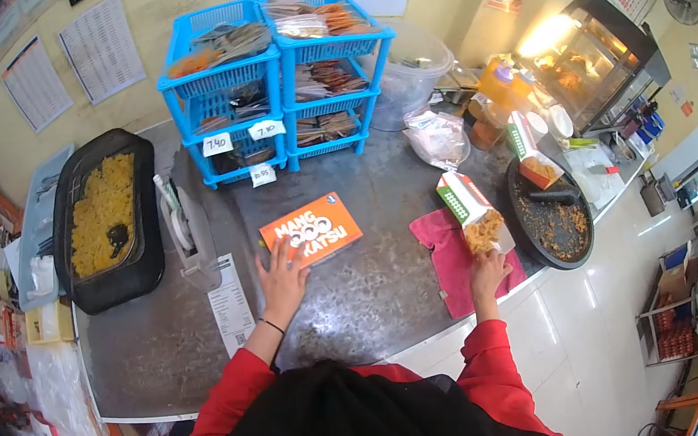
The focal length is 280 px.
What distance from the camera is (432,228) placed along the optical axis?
616 mm

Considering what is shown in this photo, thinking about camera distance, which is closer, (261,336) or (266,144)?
(261,336)

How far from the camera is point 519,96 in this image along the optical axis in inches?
25.69

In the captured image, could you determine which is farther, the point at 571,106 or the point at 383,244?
the point at 571,106

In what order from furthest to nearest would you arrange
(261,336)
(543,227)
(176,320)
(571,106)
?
(571,106), (543,227), (176,320), (261,336)

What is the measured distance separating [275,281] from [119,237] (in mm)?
400

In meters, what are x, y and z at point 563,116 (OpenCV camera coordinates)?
(0.773, -0.368, 0.723)

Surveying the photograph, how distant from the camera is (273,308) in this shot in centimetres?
44.4

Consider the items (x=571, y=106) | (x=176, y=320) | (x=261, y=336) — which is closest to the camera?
(x=261, y=336)

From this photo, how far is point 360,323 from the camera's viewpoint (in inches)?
20.46

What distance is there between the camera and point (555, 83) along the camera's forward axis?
759mm

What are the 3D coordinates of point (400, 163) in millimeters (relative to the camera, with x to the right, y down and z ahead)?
(132, -141, 691)

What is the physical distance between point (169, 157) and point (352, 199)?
50.6cm

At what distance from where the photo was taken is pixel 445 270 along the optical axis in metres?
0.58

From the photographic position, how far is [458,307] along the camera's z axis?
0.55 m

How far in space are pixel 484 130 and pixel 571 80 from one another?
0.51 meters

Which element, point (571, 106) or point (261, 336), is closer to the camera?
point (261, 336)

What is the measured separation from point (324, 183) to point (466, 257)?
37.4 cm

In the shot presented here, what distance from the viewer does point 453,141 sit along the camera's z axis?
2.214ft

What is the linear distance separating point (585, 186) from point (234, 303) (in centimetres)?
121.8

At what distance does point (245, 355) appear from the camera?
38.1 cm

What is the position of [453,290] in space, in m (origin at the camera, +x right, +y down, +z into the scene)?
(0.229, 0.160, 0.561)

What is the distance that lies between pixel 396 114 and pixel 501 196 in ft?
1.23
